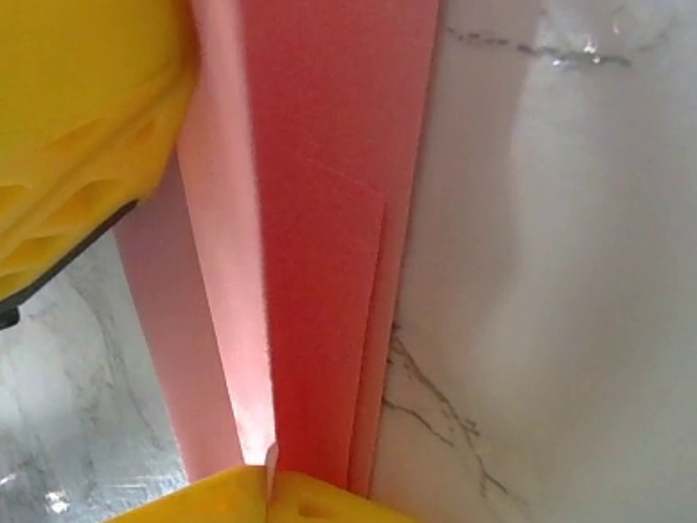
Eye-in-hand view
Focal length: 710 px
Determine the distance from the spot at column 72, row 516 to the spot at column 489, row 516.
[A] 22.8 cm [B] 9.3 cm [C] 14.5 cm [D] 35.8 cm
C
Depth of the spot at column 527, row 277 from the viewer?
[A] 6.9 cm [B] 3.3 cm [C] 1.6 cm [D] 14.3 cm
A
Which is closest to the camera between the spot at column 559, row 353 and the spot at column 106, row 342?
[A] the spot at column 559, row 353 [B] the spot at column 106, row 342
A
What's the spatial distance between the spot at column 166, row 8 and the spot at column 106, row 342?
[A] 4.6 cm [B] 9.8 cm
B
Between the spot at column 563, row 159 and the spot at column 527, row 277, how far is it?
1.2 cm
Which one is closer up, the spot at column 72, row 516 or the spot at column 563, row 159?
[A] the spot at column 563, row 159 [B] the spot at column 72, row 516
A
